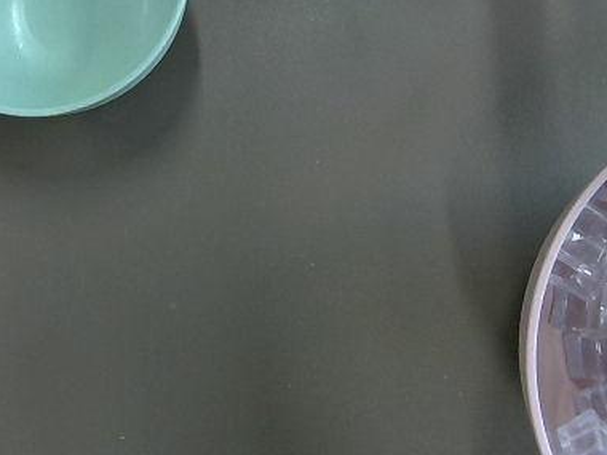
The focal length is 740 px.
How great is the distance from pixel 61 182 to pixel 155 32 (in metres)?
0.090

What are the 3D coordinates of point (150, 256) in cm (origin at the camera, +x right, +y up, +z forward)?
(-7.6, -1.4, 36.9)

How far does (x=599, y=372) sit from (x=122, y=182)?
0.792 feet

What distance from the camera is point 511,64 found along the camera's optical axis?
0.369m

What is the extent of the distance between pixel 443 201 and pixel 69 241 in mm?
188

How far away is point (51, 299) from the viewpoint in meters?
0.369

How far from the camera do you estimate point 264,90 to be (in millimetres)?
370

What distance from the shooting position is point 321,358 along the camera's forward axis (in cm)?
36.7

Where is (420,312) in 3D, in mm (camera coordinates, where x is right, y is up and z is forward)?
(57, -41, 366)

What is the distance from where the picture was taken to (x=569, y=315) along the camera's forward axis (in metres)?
0.340

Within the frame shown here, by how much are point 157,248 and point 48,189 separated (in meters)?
0.063

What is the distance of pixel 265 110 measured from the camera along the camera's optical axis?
0.370 m

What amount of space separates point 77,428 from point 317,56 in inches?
8.64

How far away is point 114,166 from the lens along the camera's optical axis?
1.215 ft

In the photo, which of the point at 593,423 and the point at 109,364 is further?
the point at 109,364

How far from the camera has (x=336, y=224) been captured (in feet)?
1.208

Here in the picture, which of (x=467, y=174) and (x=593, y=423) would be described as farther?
(x=467, y=174)

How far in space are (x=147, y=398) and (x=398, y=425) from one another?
0.122 meters

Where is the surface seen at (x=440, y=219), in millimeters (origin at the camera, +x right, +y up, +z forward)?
(67, 4, 367)

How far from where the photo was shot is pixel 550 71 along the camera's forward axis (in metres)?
0.369
